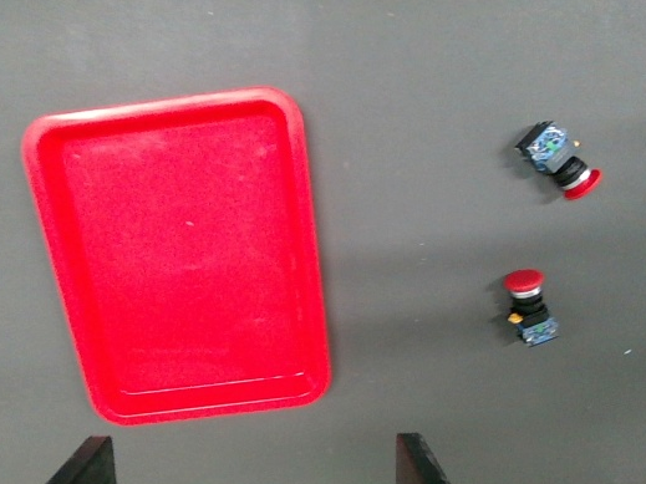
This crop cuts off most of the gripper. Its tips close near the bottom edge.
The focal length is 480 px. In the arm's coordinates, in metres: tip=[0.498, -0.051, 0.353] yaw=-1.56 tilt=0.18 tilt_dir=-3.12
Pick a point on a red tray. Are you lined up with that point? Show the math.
Red tray: pixel (174, 203)
Where the gripper would land: (276, 254)
Error right in the image ≈ -0.103 m
Error up in the image ≈ 0.056 m
Image right, in the arm's axes = (cos(yaw), sin(yaw)) = (cos(-1.56), sin(-1.56)) = (0.011, -1.000)
Image up, in the arm's axes = (-sin(yaw), cos(yaw)) = (1.000, 0.011)
Move = error right × image right + error up × image up = -0.103 × (0.011, -1.000) + 0.056 × (1.000, 0.011) = (0.055, 0.104) m
Goal = tip + move = (0.498, -0.051) + (0.055, 0.104) = (0.553, 0.053) m
Length of the move = √(0.055² + 0.104²) = 0.118 m
Lined up (within 0.02 m)? 0.118 ≥ 0.02, so no
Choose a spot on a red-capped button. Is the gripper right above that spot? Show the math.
Red-capped button: pixel (528, 279)
Where the gripper would land: (276, 254)
Error right in the image ≈ 0.262 m
Error up in the image ≈ -0.028 m
Image right, in the arm's axes = (cos(yaw), sin(yaw)) = (cos(-1.56), sin(-1.56)) = (0.011, -1.000)
Image up, in the arm's axes = (-sin(yaw), cos(yaw)) = (1.000, 0.011)
Move = error right × image right + error up × image up = 0.262 × (0.011, -1.000) + (-0.028) × (1.000, 0.011) = (-0.025, -0.262) m
Goal = tip + move = (0.498, -0.051) + (-0.025, -0.262) = (0.473, -0.313) m
Length of the move = √((-0.025)² + (-0.262)²) = 0.263 m
Lined up (within 0.02 m)? 0.263 ≥ 0.02, so no
